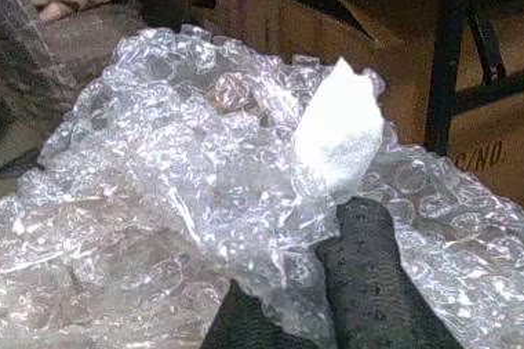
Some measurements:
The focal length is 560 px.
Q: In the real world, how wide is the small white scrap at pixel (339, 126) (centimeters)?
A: Roughly 1.3 centimeters.
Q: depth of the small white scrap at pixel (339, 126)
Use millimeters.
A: Maybe 87 millimeters.
